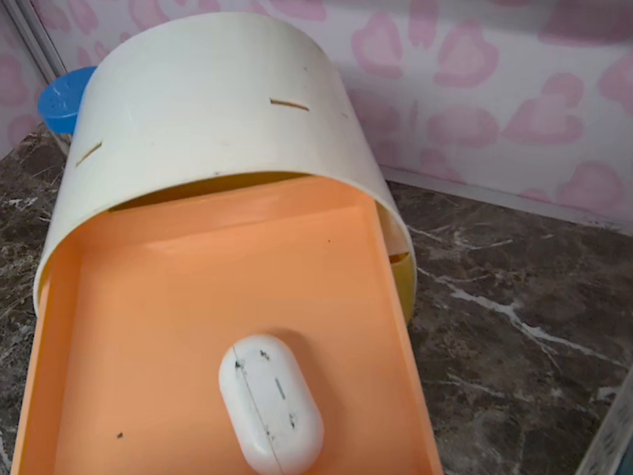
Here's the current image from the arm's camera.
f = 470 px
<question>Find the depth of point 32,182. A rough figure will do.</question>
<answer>By my estimate, point 32,182 is 64 centimeters from the camera.</answer>
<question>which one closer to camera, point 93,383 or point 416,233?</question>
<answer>Of point 93,383 and point 416,233, the lower depth value goes to point 93,383.</answer>
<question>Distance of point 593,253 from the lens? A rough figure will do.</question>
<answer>Point 593,253 lies at roughly 48 centimeters from the camera.</answer>
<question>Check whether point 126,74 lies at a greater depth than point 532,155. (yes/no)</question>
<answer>No</answer>
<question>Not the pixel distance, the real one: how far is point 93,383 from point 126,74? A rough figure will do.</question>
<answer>Point 93,383 and point 126,74 are 18 centimeters apart.</answer>
